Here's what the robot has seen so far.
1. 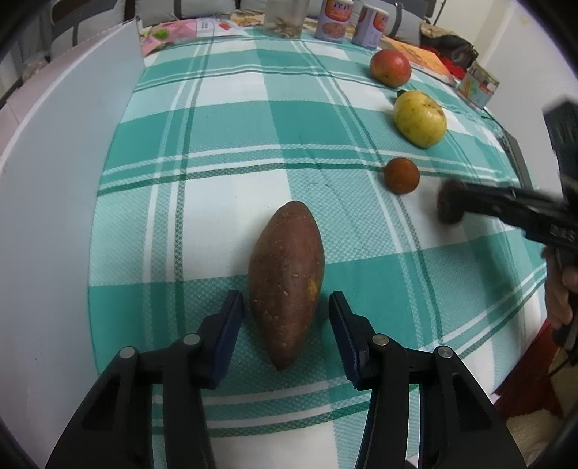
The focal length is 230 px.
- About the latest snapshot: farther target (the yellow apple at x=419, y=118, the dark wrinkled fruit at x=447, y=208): the yellow apple
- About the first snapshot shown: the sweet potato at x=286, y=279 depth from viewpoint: 9.9 cm
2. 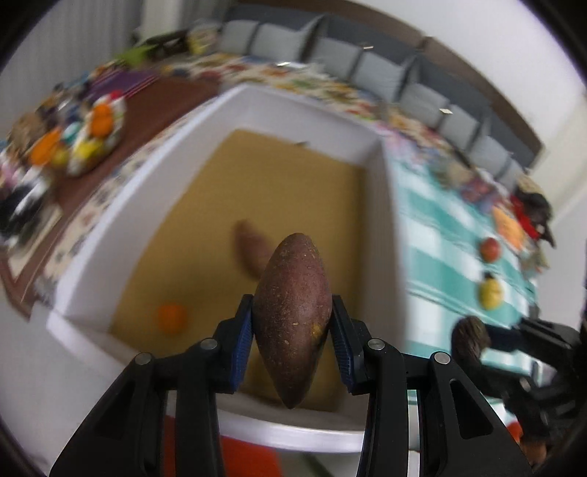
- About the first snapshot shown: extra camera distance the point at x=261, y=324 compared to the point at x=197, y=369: 3.6 cm
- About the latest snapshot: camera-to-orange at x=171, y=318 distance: 20.6 cm
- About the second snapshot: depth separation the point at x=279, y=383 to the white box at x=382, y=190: 23.3 cm
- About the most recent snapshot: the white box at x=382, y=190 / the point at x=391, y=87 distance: 112.3 cm
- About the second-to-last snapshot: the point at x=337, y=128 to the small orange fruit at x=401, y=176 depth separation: 3.7 cm
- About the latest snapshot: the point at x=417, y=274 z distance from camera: 34.4 cm
